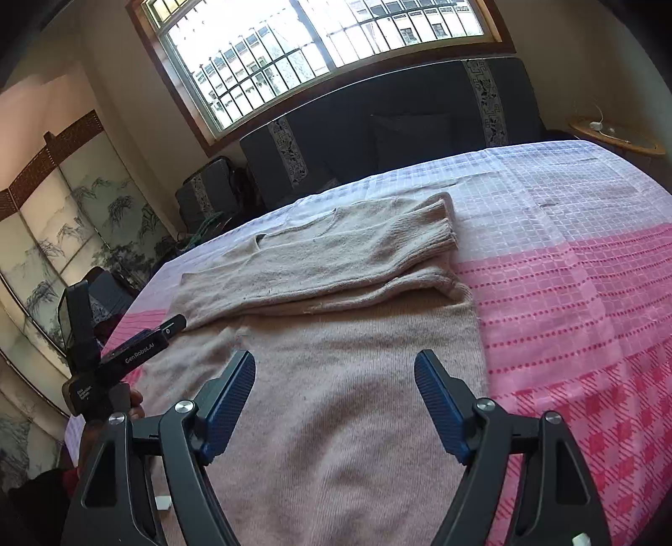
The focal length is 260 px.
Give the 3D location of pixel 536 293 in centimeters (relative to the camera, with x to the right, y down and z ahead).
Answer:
(16.8, 0.6, 16.7)

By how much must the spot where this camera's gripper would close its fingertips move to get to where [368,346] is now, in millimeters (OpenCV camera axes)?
(26, 12, 73)

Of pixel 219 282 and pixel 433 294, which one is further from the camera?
pixel 219 282

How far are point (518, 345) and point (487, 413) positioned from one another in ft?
0.39

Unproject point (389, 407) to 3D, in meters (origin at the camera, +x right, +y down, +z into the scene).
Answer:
(0.036, 0.080, 0.155)

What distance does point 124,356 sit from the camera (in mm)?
177

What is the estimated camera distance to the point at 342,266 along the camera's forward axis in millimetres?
271

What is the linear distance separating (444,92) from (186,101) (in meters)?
1.64

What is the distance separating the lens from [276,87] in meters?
1.33

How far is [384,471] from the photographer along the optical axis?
4.85 inches

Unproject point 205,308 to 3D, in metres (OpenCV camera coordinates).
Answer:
(-0.188, 0.033, 0.342)

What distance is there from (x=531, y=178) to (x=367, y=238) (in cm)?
27.5

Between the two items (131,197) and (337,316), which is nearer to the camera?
(337,316)

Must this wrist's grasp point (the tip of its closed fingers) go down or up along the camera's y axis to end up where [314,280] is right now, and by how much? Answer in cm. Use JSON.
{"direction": "up", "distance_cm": 4.3}

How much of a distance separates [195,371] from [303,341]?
0.15m

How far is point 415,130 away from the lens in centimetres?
91.1

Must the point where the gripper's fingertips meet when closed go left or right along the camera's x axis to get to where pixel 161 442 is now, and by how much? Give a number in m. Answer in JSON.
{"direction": "left", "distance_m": 0.051}

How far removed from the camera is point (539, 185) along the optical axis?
25.8 cm

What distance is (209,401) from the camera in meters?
0.08

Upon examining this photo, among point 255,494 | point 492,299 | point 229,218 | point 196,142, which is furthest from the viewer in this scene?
point 196,142

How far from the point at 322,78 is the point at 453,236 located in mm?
1467

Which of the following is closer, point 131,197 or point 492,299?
point 492,299

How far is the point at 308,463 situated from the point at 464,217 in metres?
0.30

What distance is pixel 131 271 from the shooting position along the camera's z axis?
1.62 m

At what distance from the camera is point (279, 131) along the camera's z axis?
1185 millimetres

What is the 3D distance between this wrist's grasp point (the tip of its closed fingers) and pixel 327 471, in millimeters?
85

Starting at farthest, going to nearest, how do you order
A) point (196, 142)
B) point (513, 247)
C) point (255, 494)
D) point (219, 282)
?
point (196, 142) > point (219, 282) > point (513, 247) > point (255, 494)
